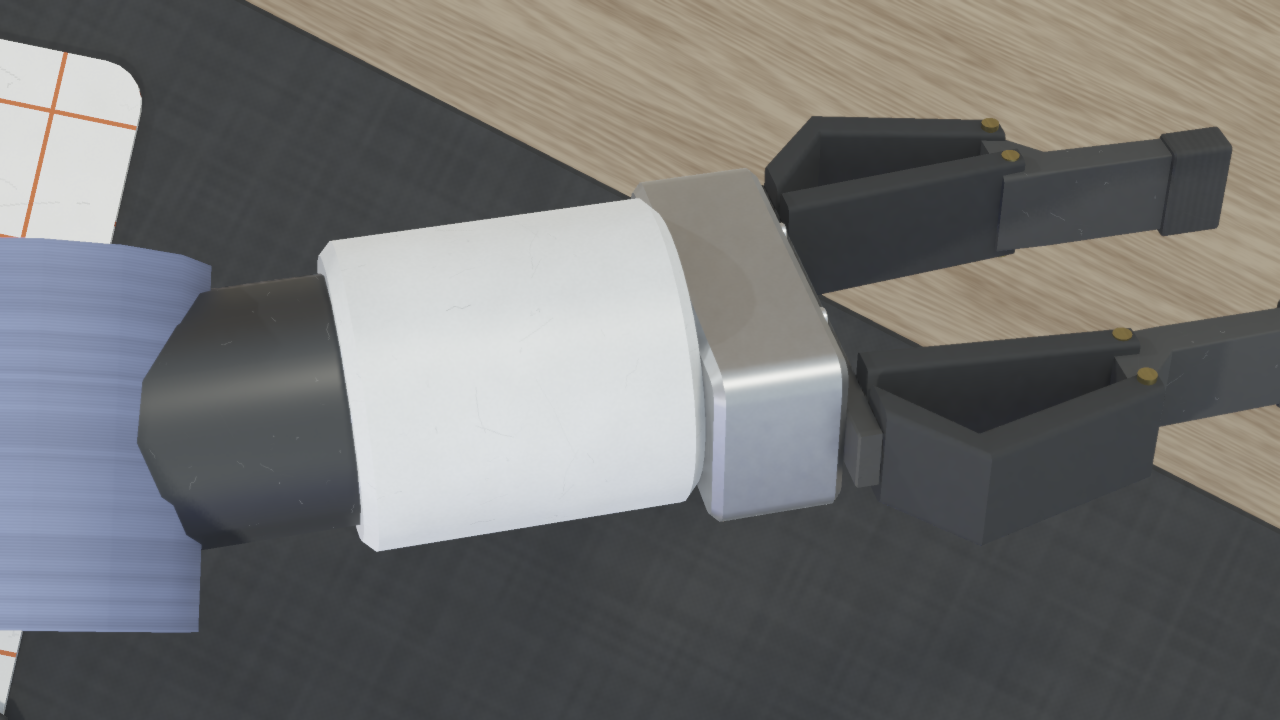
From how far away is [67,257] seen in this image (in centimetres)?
52.9

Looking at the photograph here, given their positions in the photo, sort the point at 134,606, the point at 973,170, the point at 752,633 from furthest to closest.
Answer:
the point at 752,633 > the point at 973,170 > the point at 134,606

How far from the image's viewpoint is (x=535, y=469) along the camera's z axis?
0.55 metres

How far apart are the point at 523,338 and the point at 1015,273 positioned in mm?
1119

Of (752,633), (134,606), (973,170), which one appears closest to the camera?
(134,606)

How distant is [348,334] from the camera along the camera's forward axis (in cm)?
54.1

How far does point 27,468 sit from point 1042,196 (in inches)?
10.35

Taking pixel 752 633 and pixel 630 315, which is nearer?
pixel 630 315

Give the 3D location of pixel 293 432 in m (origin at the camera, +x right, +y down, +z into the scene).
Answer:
(-0.076, 0.016, 0.542)

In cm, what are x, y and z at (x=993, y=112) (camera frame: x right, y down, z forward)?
(23.5, -16.5, 163.9)

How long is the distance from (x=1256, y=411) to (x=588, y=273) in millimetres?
1151

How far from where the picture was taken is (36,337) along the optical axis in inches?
20.66

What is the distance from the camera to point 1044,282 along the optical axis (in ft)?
5.34

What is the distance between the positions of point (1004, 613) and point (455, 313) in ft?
1.02

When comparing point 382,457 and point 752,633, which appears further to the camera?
point 752,633

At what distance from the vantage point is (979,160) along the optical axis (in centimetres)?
62.2

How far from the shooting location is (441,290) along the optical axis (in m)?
0.55

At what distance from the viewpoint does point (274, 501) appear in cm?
54.9

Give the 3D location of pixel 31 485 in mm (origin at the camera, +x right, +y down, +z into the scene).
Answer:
(-129, 27, 522)

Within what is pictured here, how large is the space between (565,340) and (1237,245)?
3.828 ft

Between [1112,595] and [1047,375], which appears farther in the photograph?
[1112,595]

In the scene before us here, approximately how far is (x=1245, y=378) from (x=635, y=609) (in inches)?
10.51

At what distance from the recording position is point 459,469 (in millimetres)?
547
